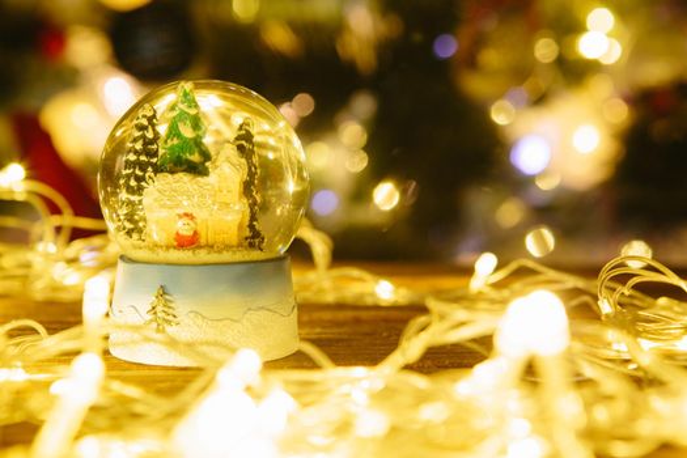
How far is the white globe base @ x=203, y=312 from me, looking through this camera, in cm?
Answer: Approx. 42.2 centimetres.
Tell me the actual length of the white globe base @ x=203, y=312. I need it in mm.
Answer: Approx. 60 millimetres.
